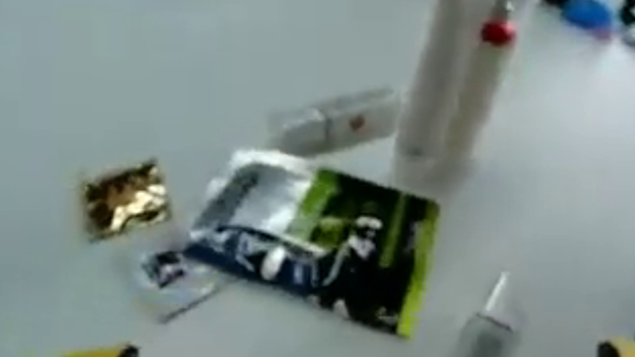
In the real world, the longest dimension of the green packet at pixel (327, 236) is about 15.6cm.
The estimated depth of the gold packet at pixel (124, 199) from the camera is 27.0cm.
